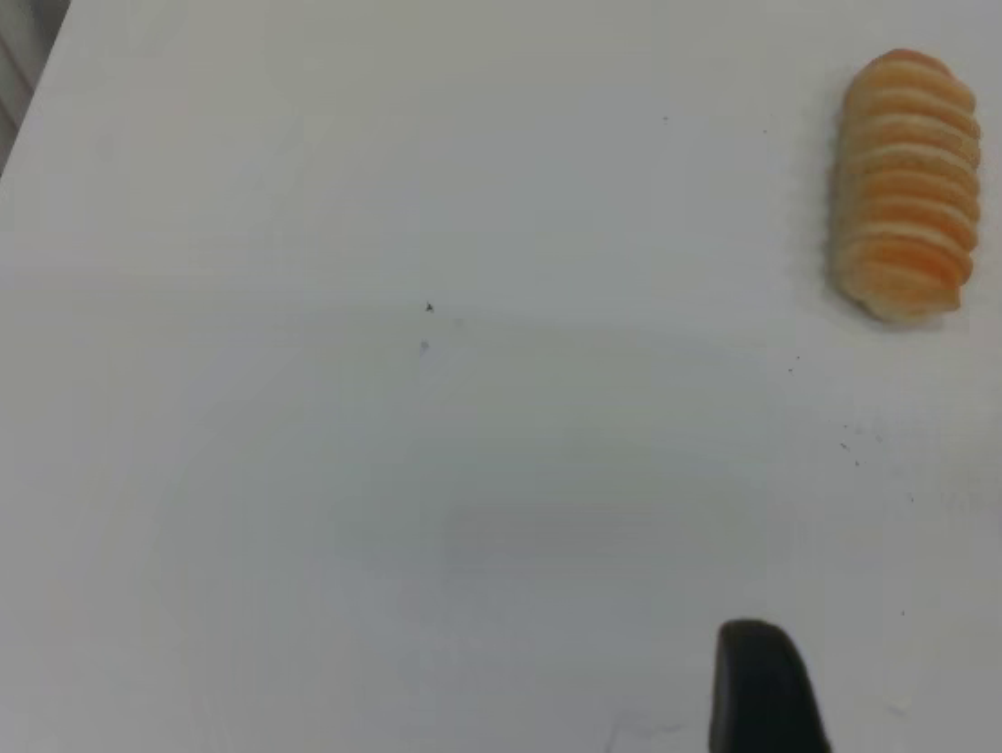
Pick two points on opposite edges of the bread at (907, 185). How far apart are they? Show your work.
Real span ≈ 6.2 cm
Edge pixels: (837, 181), (977, 190)
Span in pixels = √((977 − 837)² + (190 − 181)²) = 140 px
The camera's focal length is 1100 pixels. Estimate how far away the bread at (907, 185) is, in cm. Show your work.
Depth = focal length × real span ÷ span in pixels = 1100 × 6.2 ÷ 140 = 48.7 cm
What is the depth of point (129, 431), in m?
0.47
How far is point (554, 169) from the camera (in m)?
0.54
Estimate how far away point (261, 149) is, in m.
0.54
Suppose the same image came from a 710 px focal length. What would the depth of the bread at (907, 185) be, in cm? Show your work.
Depth = focal length × real span ÷ span in pixels = 710 × 6.2 ÷ 140 = 31.4 cm
